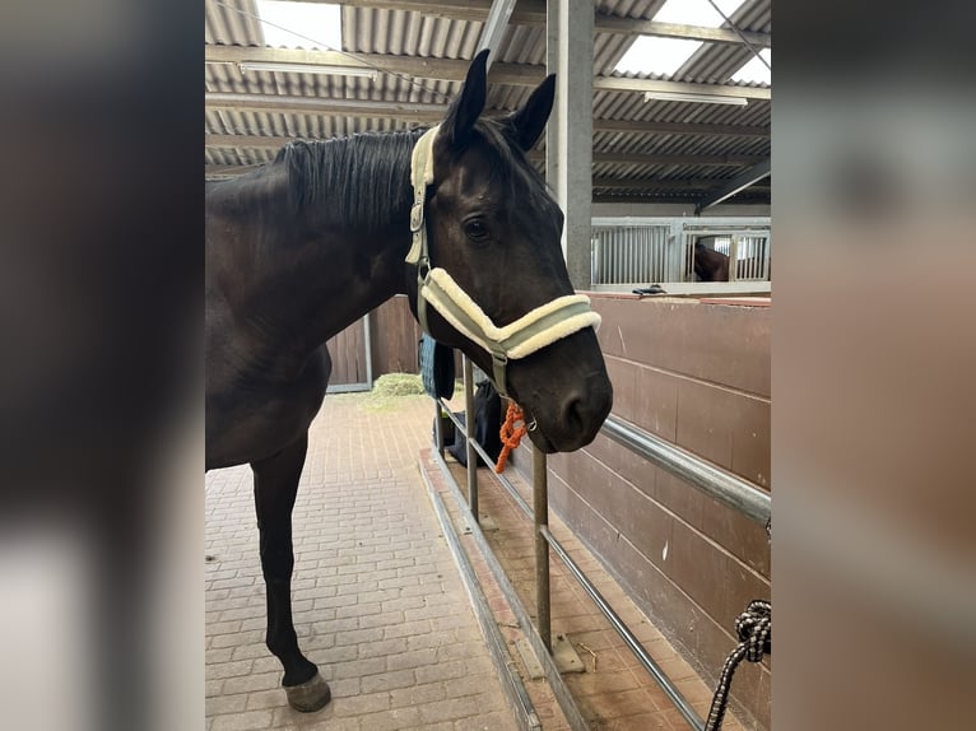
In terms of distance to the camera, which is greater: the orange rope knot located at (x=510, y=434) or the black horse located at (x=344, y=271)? orange rope knot
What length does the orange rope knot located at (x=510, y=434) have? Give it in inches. 8.3
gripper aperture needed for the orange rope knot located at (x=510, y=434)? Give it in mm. 71
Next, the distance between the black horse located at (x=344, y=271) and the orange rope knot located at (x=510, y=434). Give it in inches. 29.0
